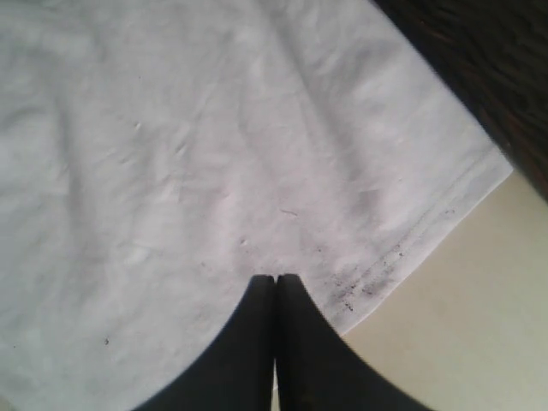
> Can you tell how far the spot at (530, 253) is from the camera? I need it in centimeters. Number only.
27.6
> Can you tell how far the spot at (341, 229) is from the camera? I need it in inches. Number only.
10.9
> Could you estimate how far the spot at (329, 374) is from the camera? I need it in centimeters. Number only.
7.1
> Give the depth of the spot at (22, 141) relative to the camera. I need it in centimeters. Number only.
28.4
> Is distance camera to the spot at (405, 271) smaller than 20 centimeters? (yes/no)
no
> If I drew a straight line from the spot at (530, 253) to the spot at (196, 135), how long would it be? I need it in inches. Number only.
9.1
